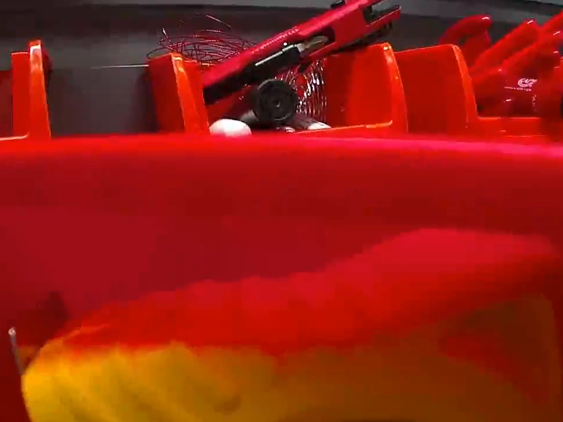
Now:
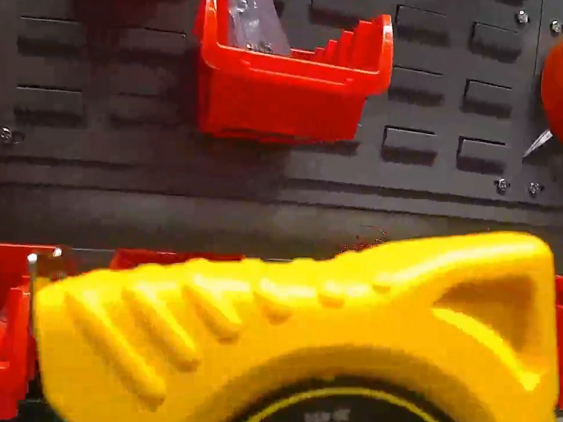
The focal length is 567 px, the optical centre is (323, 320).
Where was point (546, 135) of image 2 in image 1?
out of view
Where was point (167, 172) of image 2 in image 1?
out of view
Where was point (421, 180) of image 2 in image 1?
out of view
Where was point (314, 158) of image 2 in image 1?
out of view
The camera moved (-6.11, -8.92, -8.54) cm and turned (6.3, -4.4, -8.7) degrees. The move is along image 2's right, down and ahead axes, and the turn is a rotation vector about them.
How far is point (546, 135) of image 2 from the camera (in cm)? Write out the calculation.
Match in image 1: out of view, so can't triangulate
Estimated depth ≈ 51.4 cm
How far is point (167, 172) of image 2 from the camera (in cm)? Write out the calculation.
Match in image 1: out of view, so can't triangulate
Estimated depth ≈ 44.1 cm
